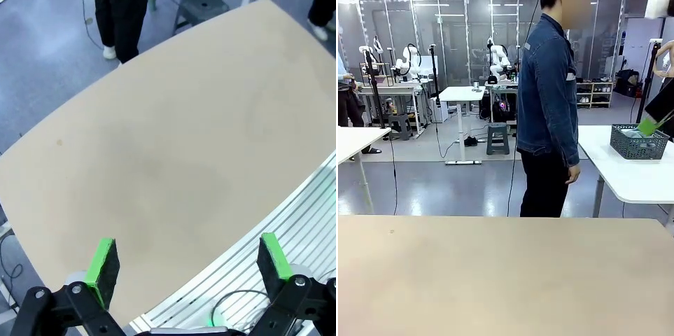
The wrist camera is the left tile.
Operator: Based on this photo, what's the distance between the surface at (94, 217) and the bare tan table at (174, 154)?
a. 17.5 inches
b. 10.3 inches
Robot: b. 10.3 inches
Operator: Depth estimate for the surface at (330, 204), please.
a. 9.6 inches
b. 16.8 inches
c. 52.0 inches
d. 29.6 inches
Robot: d. 29.6 inches
Operator: please estimate depth for the surface at (238, 26)
a. 14.0 inches
b. 30.4 inches
Robot: b. 30.4 inches
Operator: what is distance of the surface at (16, 111) to the camera
a. 66.5 inches
b. 110.5 inches
Robot: a. 66.5 inches
Operator: How far is the surface at (94, 217) from where the picture was taken?
a. 24.4 inches
b. 40.0 inches
Robot: a. 24.4 inches
Operator: Checking: how far is the surface at (127, 167) from my camera right now?
a. 25.6 inches
b. 42.2 inches
Robot: a. 25.6 inches
Operator: What depth would a depth sensor at the camera report for the bare tan table at (174, 154)?
a. 17.0 inches
b. 60.1 inches
c. 39.4 inches
d. 25.9 inches
Robot: d. 25.9 inches
Operator: Checking: how far is the surface at (145, 284) from my camera right now?
a. 4.0 inches
b. 7.1 inches
c. 12.7 inches
d. 22.7 inches
Robot: d. 22.7 inches
